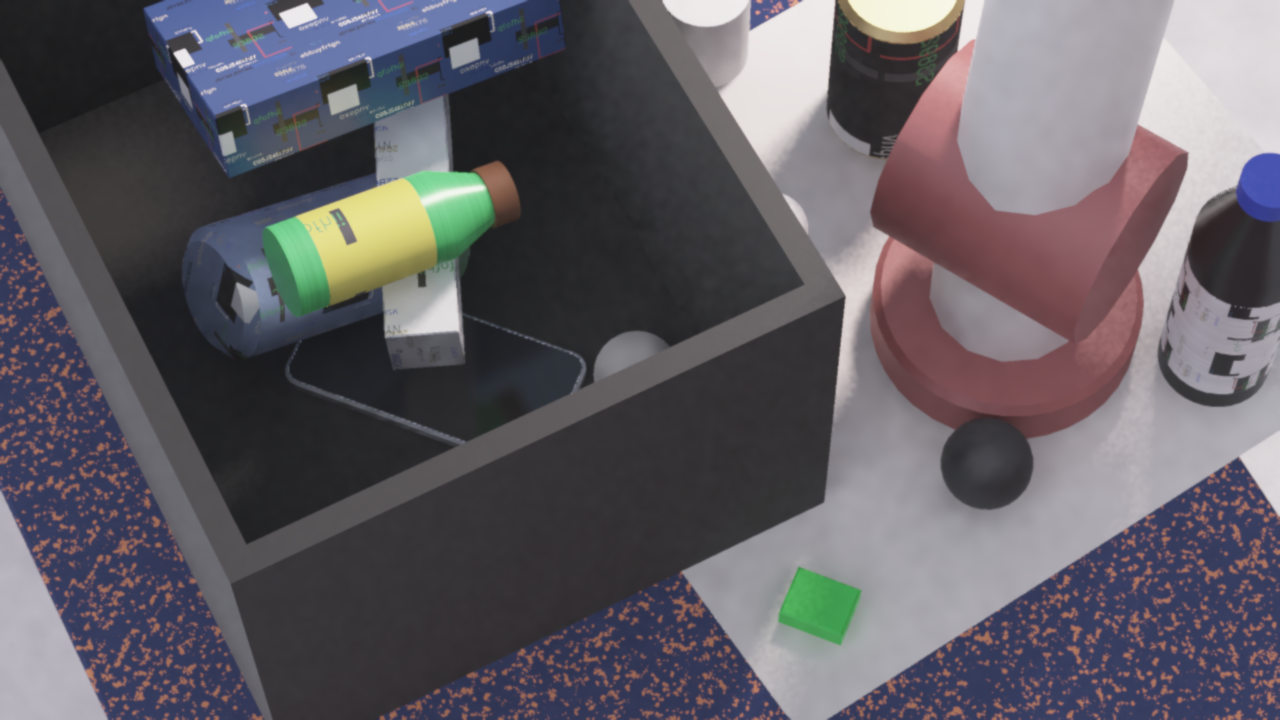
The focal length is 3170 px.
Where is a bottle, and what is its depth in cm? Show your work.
Pixel: (385, 234)
Edges: (272, 276), (514, 187)
Span in the image = sqrt((514 - 272)^2 + (276 - 187)^2) = 258 px
Actual span ≈ 12.4 cm
Depth = focal length * actual span / span in the image = 3170 * 12.4 / 258 = 152.4 cm
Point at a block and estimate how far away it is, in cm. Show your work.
Pixel: (819, 606)
Edges: (787, 593), (851, 618)
Span in the image = sqrt((851 - 787)^2 + (618 - 593)^2) = 69 px
Actual span ≈ 3.4 cm
Depth = focal length * actual span / span in the image = 3170 * 3.4 / 69 = 156.2 cm
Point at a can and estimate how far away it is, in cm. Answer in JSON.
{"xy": [885, 65], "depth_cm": 161.5}
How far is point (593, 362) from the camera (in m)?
1.64
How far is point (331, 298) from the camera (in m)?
1.50
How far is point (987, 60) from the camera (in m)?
1.42
